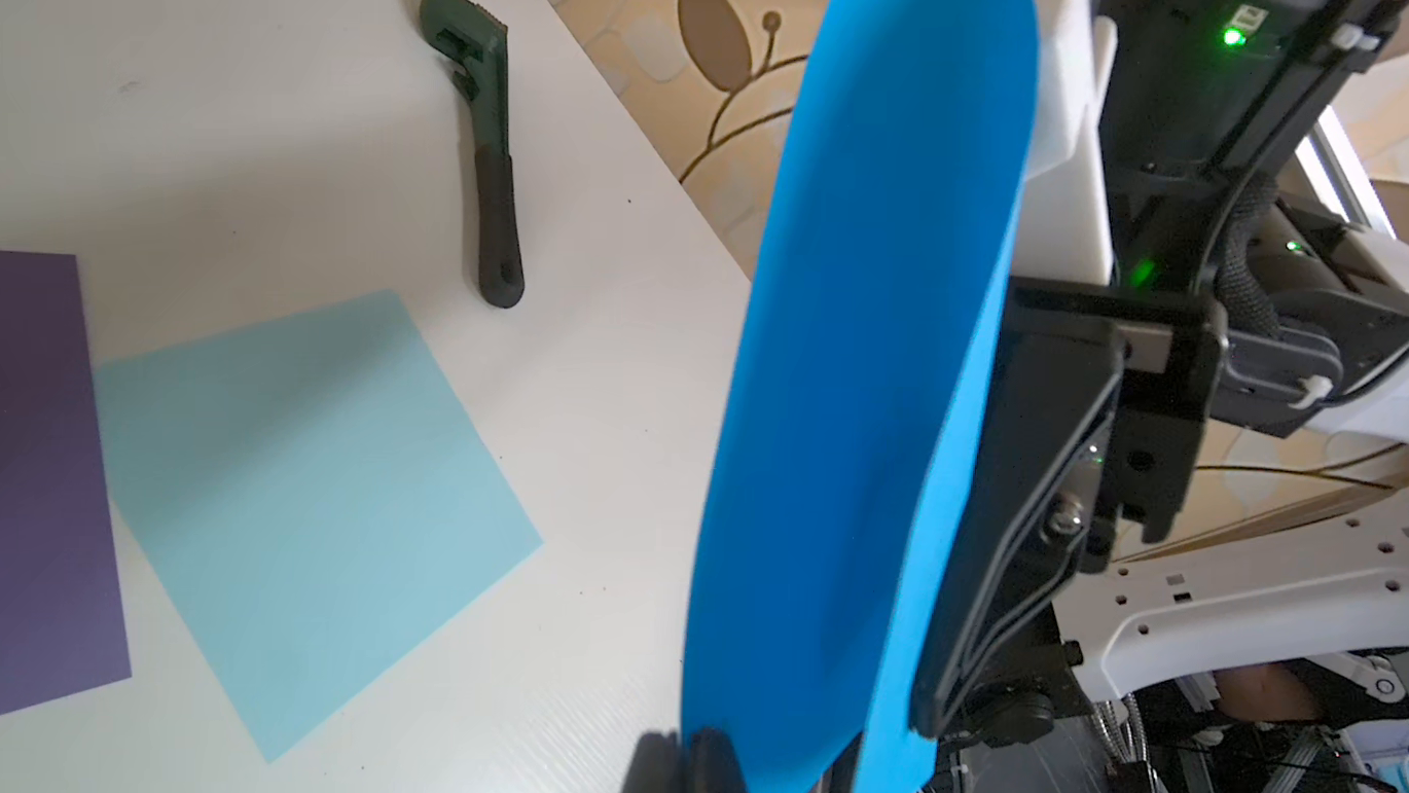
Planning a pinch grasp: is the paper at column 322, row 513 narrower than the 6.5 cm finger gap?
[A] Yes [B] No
B
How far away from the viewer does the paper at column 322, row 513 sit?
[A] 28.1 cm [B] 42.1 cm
A
